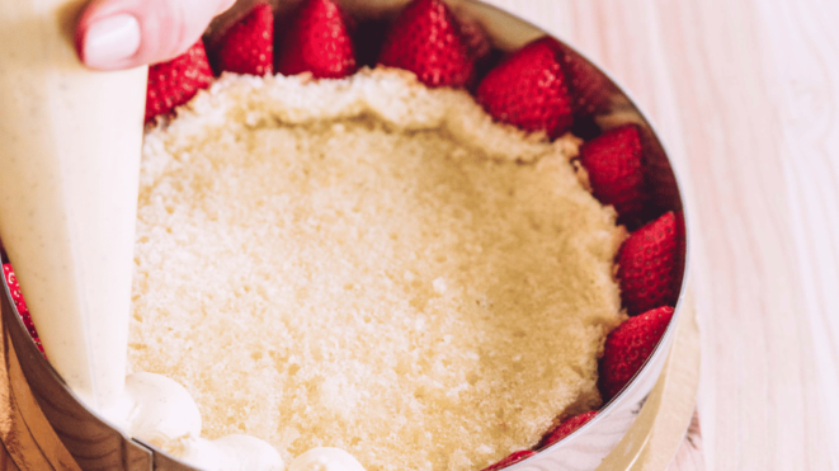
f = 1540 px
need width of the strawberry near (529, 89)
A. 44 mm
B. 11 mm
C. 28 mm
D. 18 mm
C
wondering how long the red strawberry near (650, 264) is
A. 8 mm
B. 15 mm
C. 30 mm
C
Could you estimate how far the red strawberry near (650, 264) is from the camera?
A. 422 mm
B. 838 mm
A
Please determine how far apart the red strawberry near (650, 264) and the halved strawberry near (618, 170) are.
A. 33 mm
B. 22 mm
A
